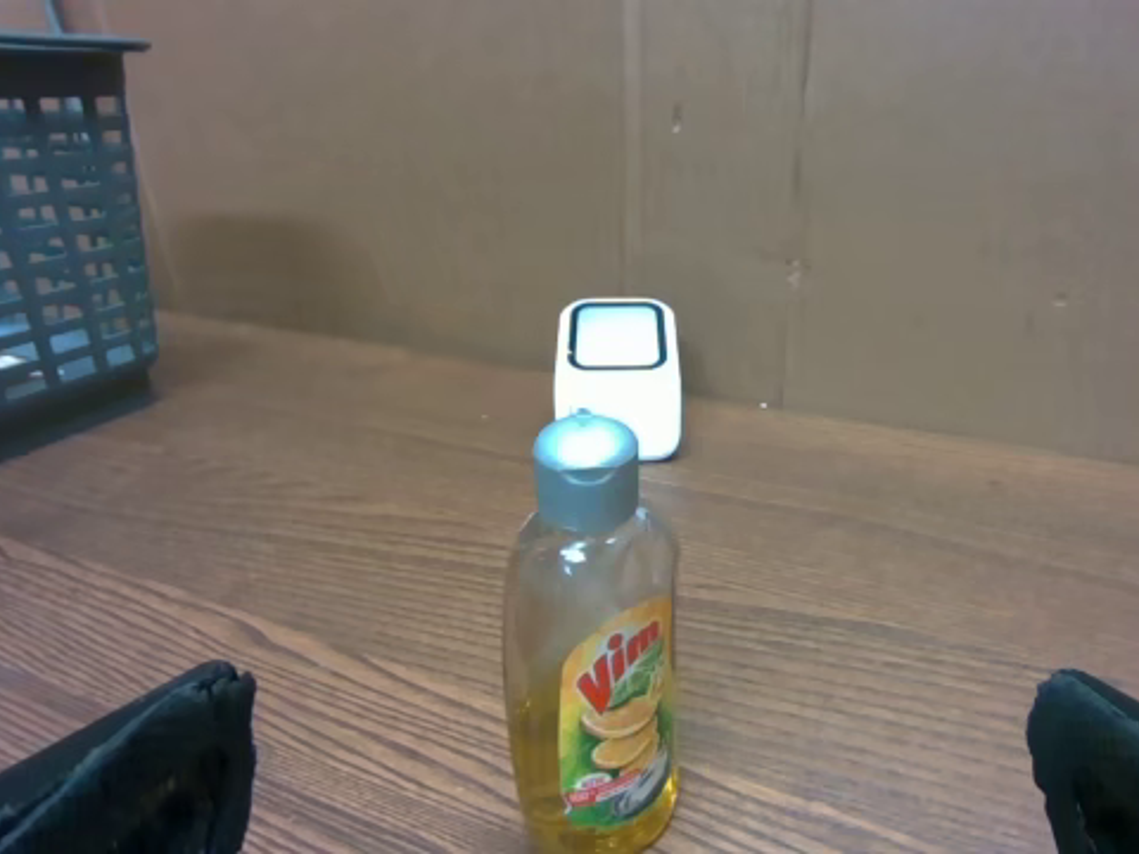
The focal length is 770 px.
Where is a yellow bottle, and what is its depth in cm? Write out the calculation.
Position in the image: (589, 653)
Endpoints: (504, 632), (672, 632)
Size in pixels = 672 - 504 = 168 px
Physical size: about 5.3 cm
Depth = focal length * physical size / size in pixels = 770 * 5.3 / 168 = 24.3 cm
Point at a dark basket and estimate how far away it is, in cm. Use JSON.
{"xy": [32, 281], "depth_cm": 53.4}
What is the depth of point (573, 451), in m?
0.22
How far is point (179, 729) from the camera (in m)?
0.08
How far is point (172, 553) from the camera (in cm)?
45.2
